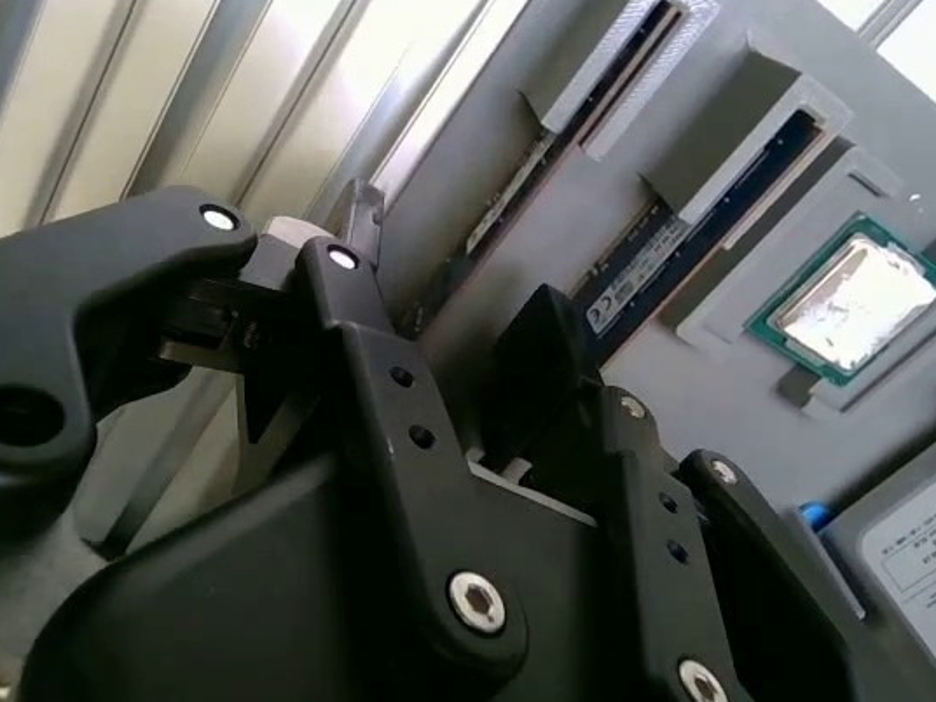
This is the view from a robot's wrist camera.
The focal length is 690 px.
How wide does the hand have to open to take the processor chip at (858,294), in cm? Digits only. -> 3.7
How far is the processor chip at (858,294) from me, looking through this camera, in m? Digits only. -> 0.165
